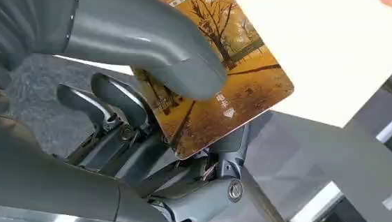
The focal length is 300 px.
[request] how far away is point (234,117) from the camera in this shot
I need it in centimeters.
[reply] I'd estimate 12 cm.
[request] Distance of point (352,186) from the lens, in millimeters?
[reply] Depth: 967 mm.
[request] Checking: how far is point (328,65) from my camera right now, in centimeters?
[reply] Point (328,65) sits about 42 cm away.
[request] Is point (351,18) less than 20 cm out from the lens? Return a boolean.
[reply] False
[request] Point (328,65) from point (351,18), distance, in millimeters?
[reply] Roughly 70 mm.
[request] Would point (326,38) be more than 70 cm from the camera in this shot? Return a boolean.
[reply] False
